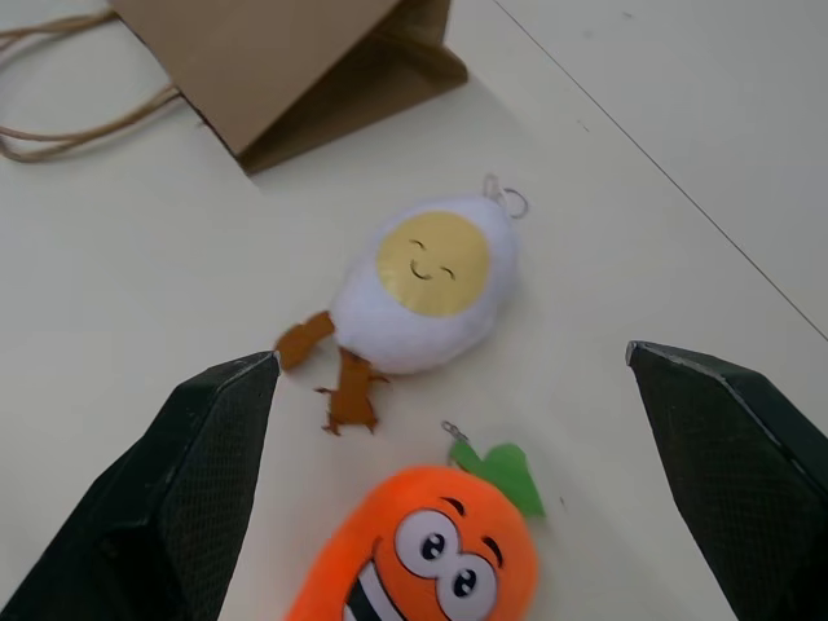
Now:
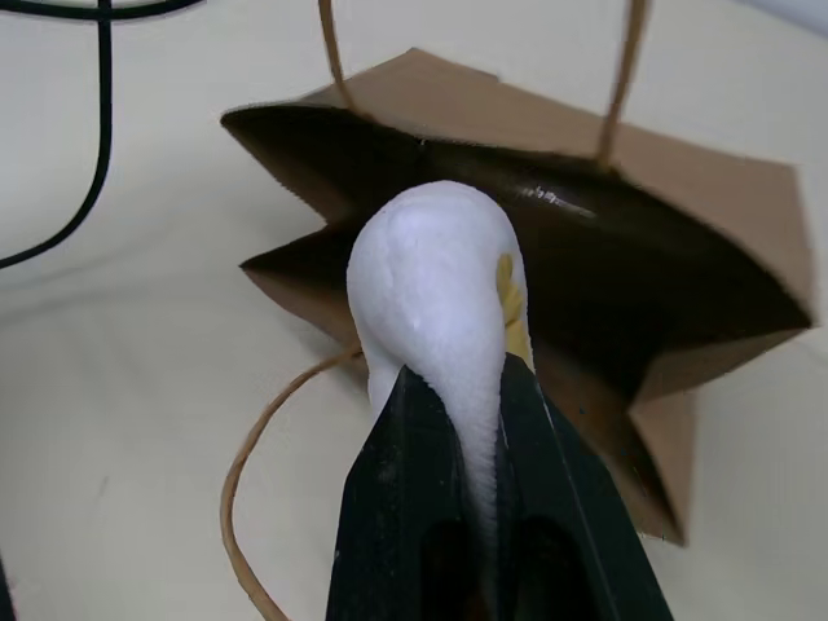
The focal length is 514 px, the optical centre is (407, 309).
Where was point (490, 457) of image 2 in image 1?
moved
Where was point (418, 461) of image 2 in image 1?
on the gripper
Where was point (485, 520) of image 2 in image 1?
moved
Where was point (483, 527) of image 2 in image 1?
moved
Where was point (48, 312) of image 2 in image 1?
out of view
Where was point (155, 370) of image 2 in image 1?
out of view
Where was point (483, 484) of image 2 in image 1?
moved
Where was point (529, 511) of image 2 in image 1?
on the gripper
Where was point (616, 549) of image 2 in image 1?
on the gripper
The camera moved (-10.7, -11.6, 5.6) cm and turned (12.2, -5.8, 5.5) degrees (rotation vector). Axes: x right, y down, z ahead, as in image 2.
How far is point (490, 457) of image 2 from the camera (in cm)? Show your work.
Same point in image 1: it moved, so can't triangulate
Depth: about 6.7 cm
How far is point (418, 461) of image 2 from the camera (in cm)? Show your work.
Same point in image 1: it moves with the camera, so can't triangulate
Depth: about 6.1 cm
